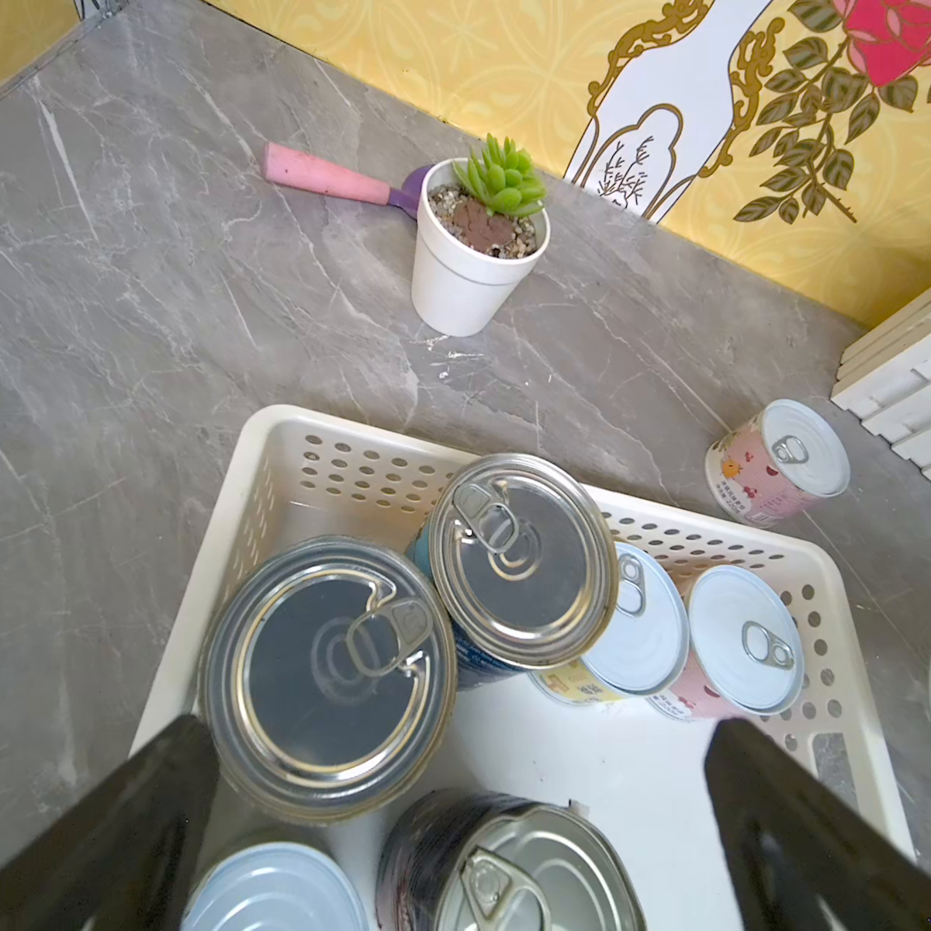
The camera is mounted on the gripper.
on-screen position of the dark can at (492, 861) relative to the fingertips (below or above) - Below
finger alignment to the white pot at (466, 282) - 0.010 metres right; 0.025 metres up
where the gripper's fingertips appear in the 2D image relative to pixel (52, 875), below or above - Above
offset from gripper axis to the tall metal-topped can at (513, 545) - 0.026 metres right; 0.044 metres down
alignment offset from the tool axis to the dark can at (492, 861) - 0.013 metres right; 0.099 metres down
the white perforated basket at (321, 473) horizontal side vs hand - Left
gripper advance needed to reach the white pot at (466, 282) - 0.297 metres
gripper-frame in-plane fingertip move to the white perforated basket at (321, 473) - 0.070 metres left; 0.048 metres down
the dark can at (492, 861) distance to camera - 0.168 metres
